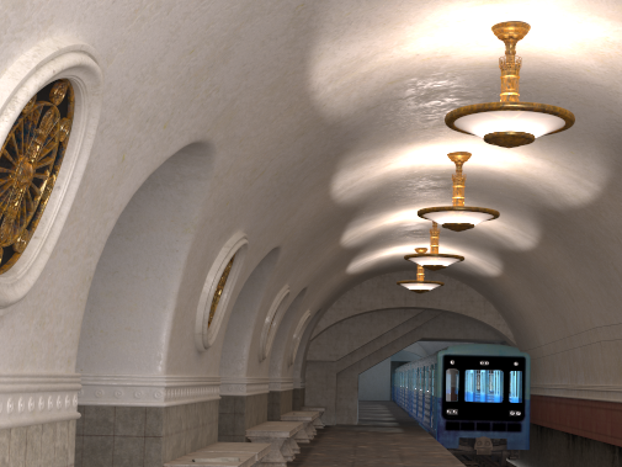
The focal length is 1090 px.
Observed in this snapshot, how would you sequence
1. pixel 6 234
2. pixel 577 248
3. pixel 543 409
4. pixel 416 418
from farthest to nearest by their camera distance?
pixel 416 418 → pixel 543 409 → pixel 577 248 → pixel 6 234

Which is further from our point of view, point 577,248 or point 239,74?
point 577,248

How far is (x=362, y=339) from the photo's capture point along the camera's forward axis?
2830 centimetres

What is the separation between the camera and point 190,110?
6.83 metres

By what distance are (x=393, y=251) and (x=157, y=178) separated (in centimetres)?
1493

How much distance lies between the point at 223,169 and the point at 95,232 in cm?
244

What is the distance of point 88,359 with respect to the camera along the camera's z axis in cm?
905

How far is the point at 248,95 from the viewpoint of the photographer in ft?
25.1

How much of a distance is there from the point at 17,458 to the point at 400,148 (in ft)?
26.2

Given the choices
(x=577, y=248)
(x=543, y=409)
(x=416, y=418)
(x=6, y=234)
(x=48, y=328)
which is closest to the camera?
(x=6, y=234)

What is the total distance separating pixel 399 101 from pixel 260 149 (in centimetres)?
189

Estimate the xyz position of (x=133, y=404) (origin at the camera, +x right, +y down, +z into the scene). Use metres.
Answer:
(-1.44, 1.40, 8.96)

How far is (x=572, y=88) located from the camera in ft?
32.5

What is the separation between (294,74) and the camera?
8.03m

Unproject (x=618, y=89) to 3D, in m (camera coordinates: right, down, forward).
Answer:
(2.70, -1.26, 9.49)

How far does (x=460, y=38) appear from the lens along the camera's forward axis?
8.79m

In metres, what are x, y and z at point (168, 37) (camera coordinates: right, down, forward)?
(-0.72, -1.00, 5.70)

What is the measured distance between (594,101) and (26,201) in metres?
6.50

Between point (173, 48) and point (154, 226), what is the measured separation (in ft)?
10.2

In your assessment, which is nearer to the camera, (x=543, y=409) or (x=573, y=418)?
(x=573, y=418)

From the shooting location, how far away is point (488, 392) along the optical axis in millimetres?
24716

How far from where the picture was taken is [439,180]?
15.1 metres

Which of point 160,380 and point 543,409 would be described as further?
point 543,409
